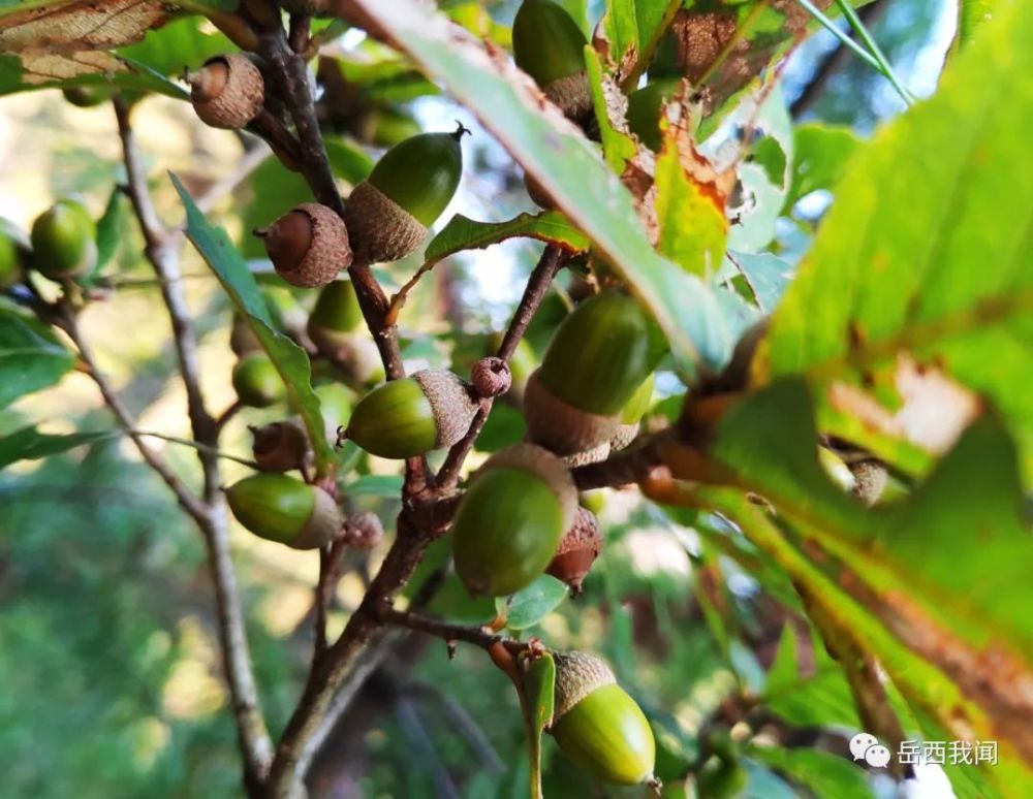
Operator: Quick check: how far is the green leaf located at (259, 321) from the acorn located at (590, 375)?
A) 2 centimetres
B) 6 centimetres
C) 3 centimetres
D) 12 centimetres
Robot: B
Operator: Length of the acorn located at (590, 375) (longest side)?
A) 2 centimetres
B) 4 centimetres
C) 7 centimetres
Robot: A
